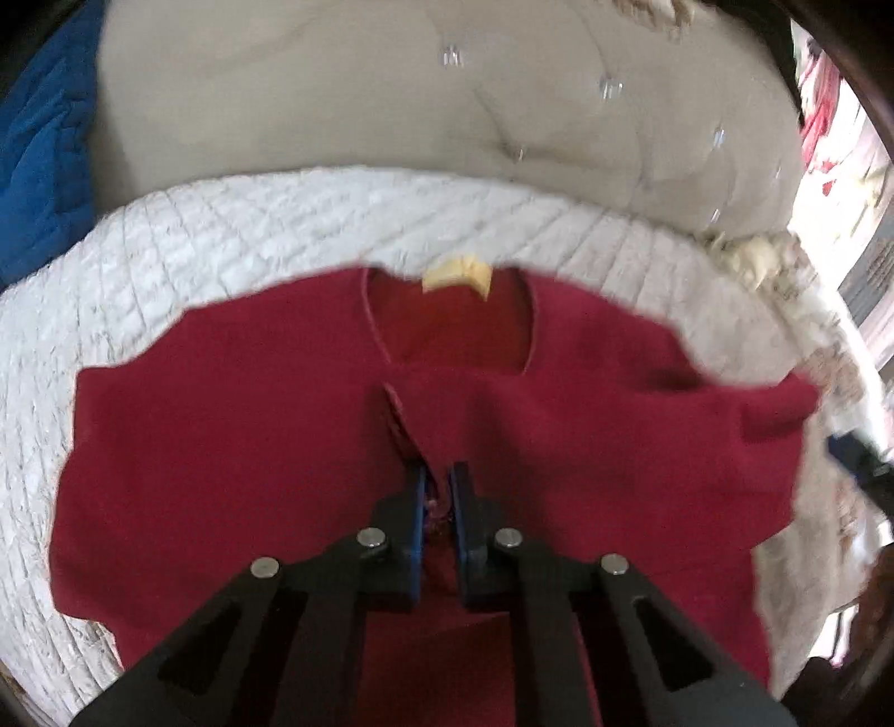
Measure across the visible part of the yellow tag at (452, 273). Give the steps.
True size ≈ 3.7 cm
Endpoints: (428, 270), (490, 279)
Size in the image = √((490 - 428)² + (279 - 270)²) = 63 px
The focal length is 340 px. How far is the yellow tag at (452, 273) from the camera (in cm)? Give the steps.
Distance from the camera = focal length · true size / size in the image = 340 · 3.7 / 63 = 20.0 cm
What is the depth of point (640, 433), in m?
0.134
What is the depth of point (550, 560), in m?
0.067
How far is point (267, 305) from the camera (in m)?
0.167
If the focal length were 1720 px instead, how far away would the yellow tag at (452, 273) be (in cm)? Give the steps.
Distance from the camera = focal length · true size / size in the image = 1720 · 3.7 / 63 = 101.0 cm
